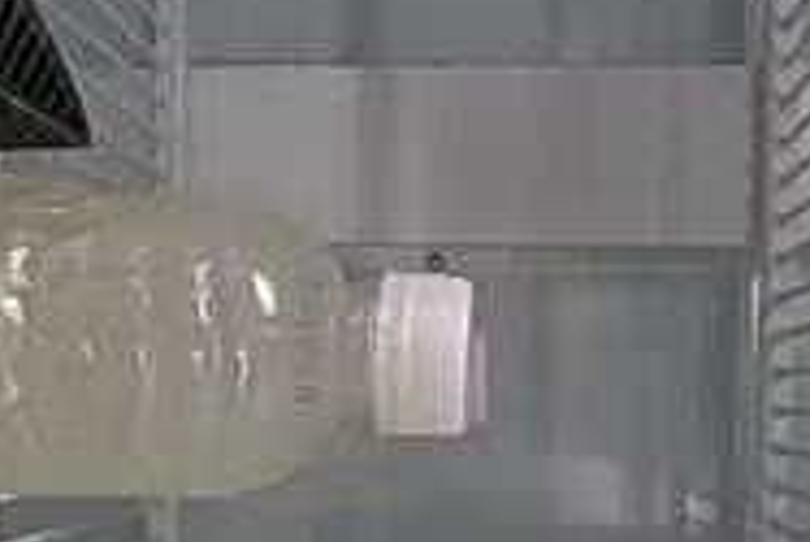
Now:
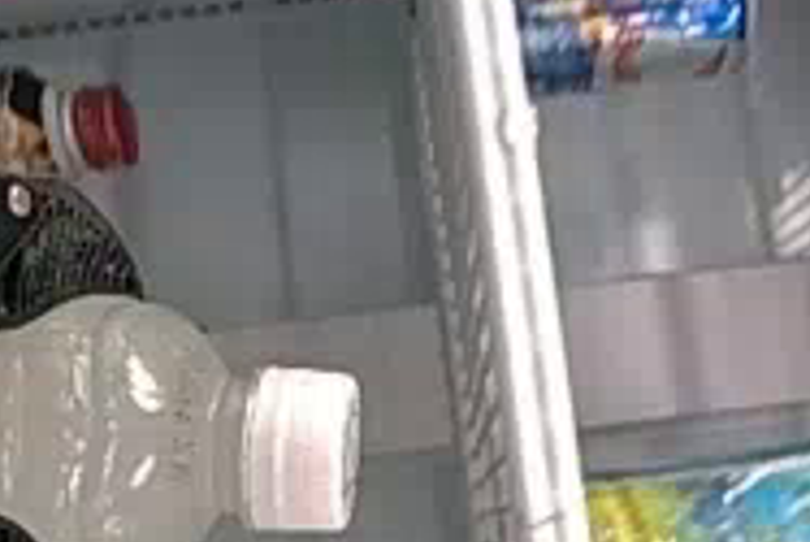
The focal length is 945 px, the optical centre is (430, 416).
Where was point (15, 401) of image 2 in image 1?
moved
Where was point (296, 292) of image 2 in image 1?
[566, 38]
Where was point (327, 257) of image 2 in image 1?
out of view
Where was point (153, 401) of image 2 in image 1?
moved
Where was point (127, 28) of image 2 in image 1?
out of view
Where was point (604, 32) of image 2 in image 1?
out of view
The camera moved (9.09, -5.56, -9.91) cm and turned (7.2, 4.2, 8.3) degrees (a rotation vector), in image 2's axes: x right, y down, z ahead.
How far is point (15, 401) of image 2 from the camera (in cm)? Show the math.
In image 1: it moved, so can't triangulate
Depth ≈ 14.1 cm
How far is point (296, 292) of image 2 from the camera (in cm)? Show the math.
In image 1: (566, 38)
Lens distortion: small
Corrected for the turn = (566, 38) rotated by (-7.2, -4.2, -8.3) degrees = (447, 161)
Shift in x = 447 - 296 = 151 px
Pixels from centre = 447 - 430 = 17 px
Depth = (focal length · move right - pixels from centre · move ahead) / shift = (945 · 9.09 - 17 · (-9.91)) / 151 = (8590.05 - (-168.47)) / 151 = 8758.52 / 151 = 58.0 cm
